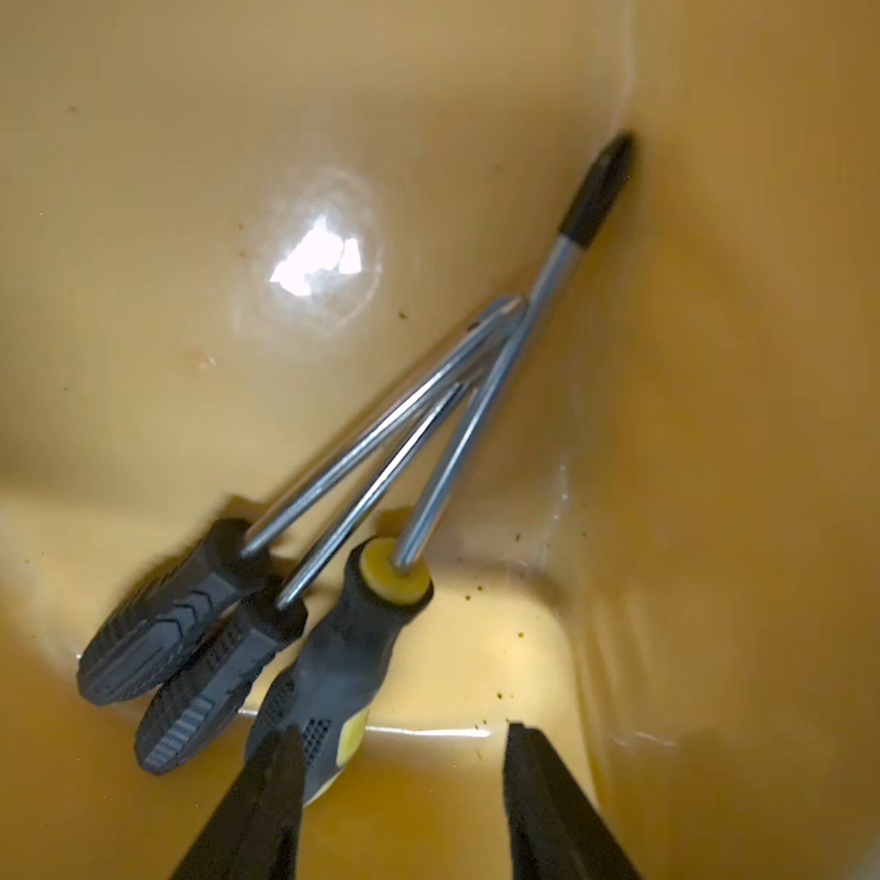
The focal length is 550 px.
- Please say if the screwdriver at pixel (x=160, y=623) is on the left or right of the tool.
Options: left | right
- left
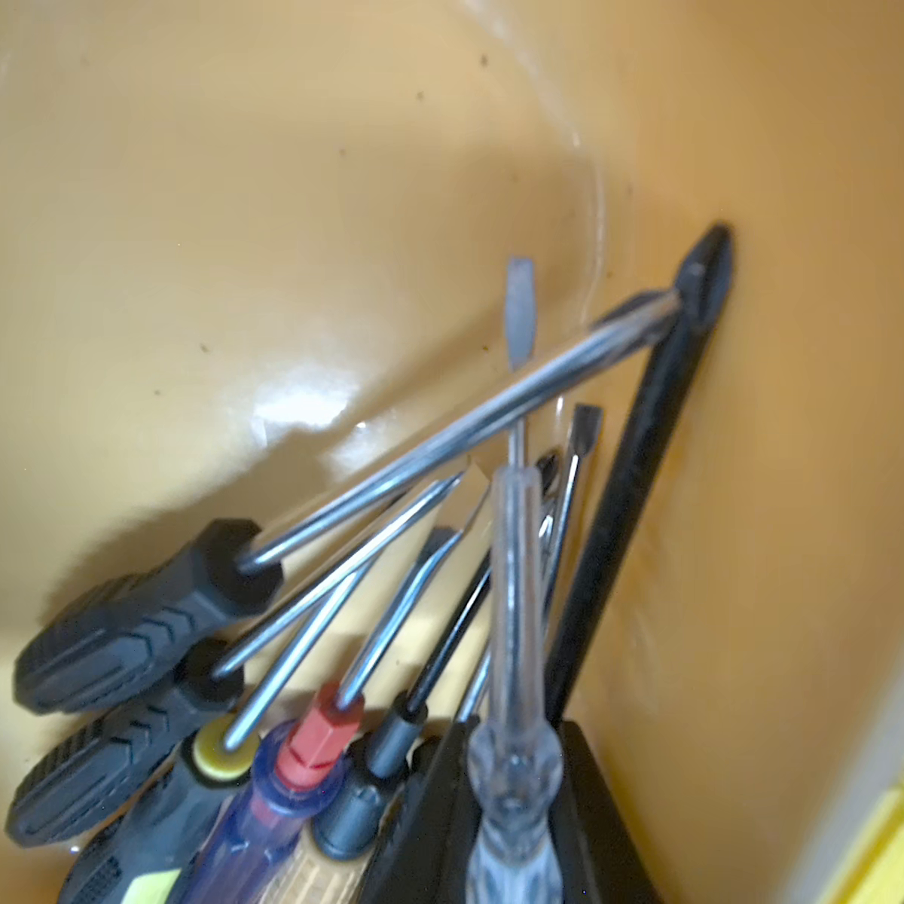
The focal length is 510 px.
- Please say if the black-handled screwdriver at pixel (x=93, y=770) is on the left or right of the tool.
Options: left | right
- left
